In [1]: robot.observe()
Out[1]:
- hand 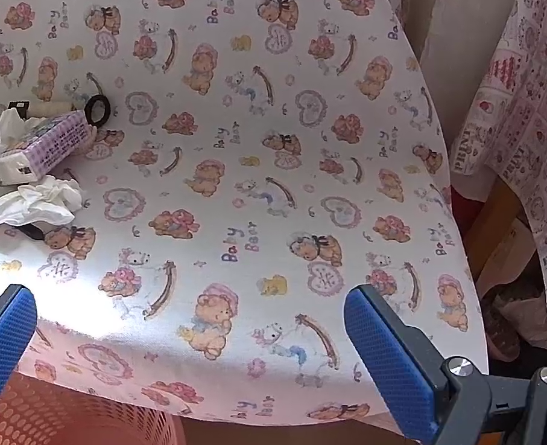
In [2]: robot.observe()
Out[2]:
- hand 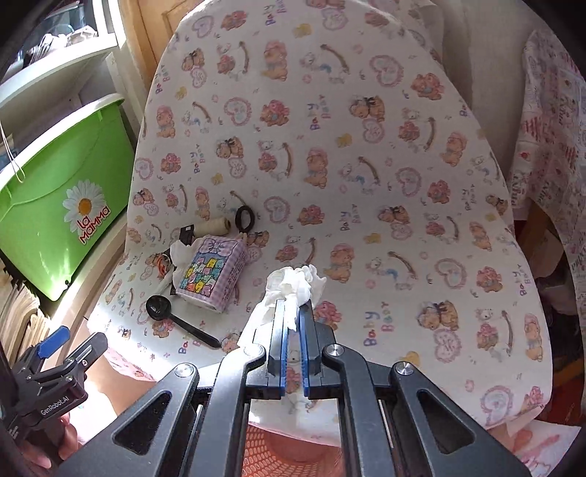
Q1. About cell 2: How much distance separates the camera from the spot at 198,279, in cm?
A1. It's 20.3 centimeters away.

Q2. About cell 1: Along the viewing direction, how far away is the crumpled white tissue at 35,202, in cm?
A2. It's about 20.8 centimeters away.

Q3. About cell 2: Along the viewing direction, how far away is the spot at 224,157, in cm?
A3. Roughly 25.8 centimeters.

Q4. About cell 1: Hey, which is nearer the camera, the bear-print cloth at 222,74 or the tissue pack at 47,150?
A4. The tissue pack, it seems.

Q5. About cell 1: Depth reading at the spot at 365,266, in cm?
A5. 25.4 centimeters.

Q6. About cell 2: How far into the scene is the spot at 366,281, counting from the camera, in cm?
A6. Its depth is about 19.3 centimeters.

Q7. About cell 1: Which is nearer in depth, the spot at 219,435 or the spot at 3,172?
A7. The nearer one is the spot at 3,172.

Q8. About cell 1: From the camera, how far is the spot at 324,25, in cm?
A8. Close to 30.4 centimeters.

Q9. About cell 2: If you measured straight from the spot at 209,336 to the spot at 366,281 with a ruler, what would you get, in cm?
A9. My estimate is 15.1 centimeters.

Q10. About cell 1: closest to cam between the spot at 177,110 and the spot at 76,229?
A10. The spot at 76,229 is closest.

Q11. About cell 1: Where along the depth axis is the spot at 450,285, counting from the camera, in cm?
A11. About 25.4 centimeters.

